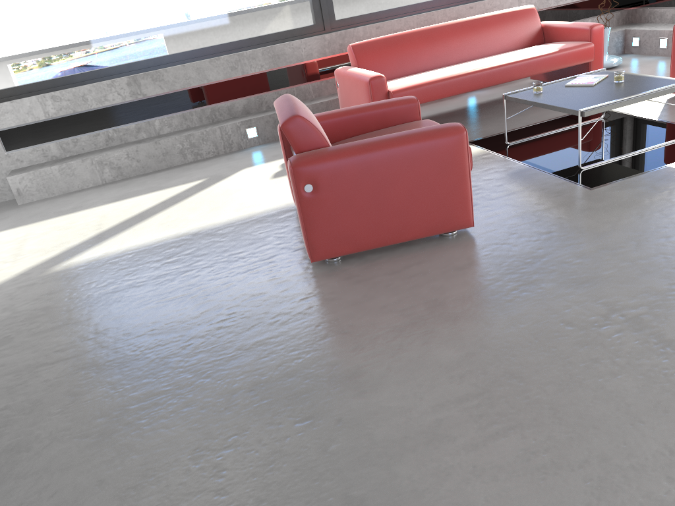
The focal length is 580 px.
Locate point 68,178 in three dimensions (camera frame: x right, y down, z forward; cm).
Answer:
(-277, -77, 602)

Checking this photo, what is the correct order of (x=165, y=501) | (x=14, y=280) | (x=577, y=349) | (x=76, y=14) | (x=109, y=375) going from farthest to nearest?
(x=76, y=14), (x=14, y=280), (x=109, y=375), (x=577, y=349), (x=165, y=501)

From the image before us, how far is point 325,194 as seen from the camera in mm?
3307

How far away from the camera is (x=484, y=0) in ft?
23.5

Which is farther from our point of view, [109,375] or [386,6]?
[386,6]

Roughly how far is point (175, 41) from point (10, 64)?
1.65 m

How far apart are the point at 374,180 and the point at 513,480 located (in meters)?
1.87

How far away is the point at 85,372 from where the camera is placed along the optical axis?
2896 mm

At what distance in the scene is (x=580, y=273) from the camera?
2.94 meters

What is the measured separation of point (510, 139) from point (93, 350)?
3.80 meters

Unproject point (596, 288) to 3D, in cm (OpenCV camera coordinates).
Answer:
(124, 17, 280)

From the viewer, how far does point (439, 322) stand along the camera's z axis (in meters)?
2.76

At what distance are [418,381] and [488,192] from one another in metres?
2.11

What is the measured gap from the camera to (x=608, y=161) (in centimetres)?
425

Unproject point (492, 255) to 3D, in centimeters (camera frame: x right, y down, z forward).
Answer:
(87, 1, 327)

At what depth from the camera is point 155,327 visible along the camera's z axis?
3183 mm

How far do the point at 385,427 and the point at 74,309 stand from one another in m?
2.27

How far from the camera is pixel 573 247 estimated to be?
3197 millimetres

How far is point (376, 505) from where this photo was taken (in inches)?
74.2

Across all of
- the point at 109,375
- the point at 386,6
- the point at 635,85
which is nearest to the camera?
the point at 109,375

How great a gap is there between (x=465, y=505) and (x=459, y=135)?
209 cm

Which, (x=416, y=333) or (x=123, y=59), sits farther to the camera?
(x=123, y=59)

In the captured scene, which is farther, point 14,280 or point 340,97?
point 340,97
